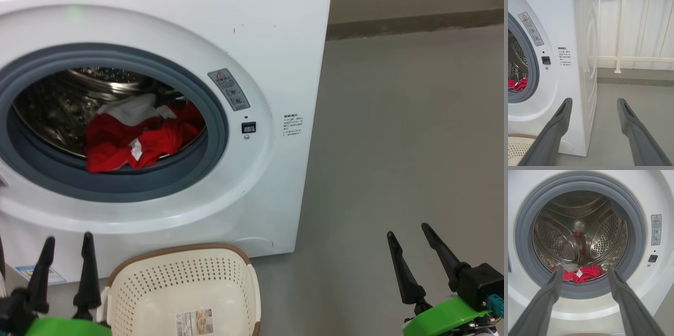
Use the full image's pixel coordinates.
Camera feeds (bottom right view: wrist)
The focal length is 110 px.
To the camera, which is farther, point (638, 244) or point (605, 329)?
point (605, 329)

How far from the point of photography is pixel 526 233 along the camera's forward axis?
0.25 metres

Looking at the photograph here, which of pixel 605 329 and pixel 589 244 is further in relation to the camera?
pixel 589 244

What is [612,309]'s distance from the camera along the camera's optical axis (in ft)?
1.27

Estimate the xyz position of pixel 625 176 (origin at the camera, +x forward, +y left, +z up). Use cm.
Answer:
(22.3, -7.0, 15.5)

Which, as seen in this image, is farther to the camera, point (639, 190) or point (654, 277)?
point (654, 277)

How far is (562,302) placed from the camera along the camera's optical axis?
1.175ft

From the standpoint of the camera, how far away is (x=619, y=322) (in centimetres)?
41.1

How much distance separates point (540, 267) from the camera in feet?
1.10

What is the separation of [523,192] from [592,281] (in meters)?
0.33

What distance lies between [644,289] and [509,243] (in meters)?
0.40

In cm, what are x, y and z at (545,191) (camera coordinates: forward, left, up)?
(21.6, 9.1, 12.4)

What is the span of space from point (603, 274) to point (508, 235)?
317 millimetres

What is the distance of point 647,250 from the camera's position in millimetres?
315

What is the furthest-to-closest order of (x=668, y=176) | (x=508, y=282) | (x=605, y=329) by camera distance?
(x=605, y=329) > (x=508, y=282) > (x=668, y=176)

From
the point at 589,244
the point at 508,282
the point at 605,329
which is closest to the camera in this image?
the point at 508,282

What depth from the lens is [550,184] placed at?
0.21m

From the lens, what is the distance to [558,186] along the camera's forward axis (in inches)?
8.41

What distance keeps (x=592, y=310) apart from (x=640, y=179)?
0.40m

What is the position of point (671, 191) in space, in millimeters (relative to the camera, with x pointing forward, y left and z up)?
(236, -172, 131)

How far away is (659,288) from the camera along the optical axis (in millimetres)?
358

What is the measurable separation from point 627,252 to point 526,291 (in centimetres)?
31.6

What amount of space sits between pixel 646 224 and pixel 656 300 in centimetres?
26.0
